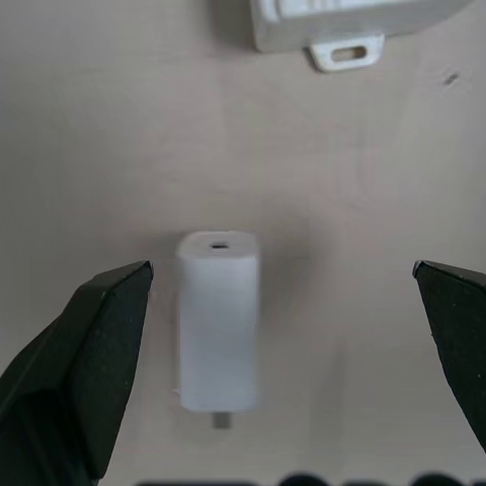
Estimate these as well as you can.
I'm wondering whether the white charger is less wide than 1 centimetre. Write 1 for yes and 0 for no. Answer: 0
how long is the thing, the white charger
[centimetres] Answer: 5.6 centimetres
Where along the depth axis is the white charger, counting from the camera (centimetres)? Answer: 10.9 centimetres
